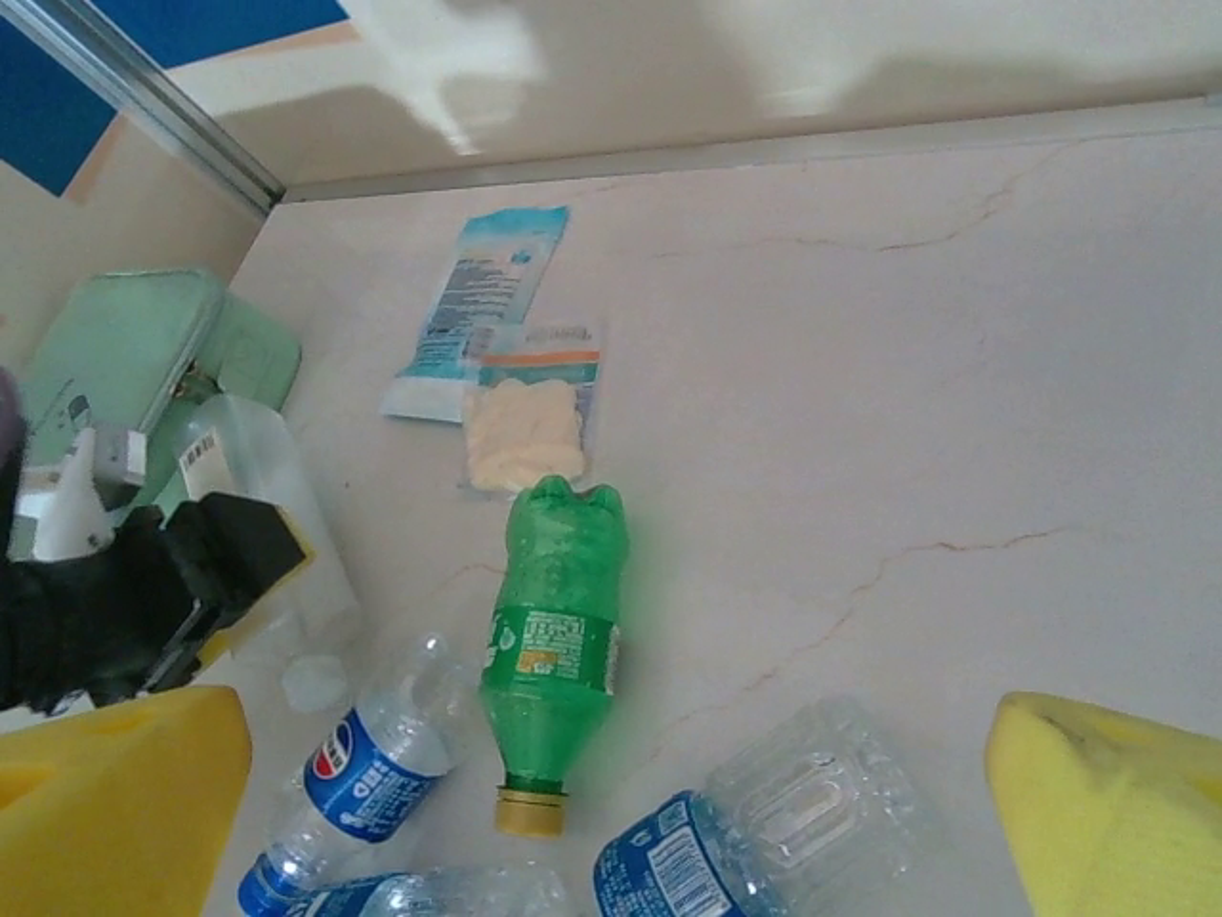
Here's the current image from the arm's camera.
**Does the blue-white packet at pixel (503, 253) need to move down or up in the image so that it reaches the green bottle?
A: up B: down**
B

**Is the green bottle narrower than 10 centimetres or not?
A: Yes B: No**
A

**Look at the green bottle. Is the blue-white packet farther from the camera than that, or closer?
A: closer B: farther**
B

